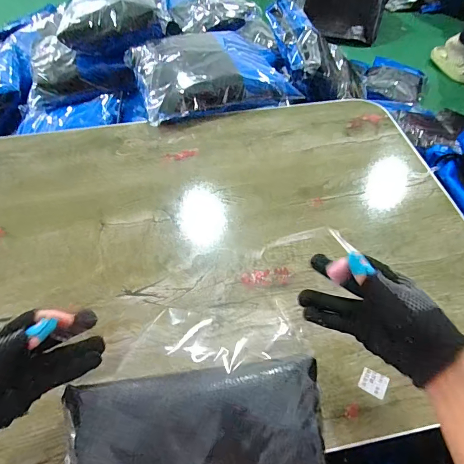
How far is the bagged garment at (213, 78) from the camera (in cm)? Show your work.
Opposite edges: (147, 117), (300, 92)
Physical span: about 33.1 cm
Span in the image = sqrt((300 - 147)^2 + (117 - 92)^2) = 155 px
Focal length: about 370 px
Depth = focal length * physical span / span in the image = 370 * 33.1 / 155 = 79.0 cm
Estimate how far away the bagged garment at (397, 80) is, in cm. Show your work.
Opposite edges: (363, 80), (424, 80)
Physical span: about 24.3 cm
Span in the image = 424 - 363 = 61 px
Depth = focal length * physical span / span in the image = 370 * 24.3 / 61 = 147.4 cm
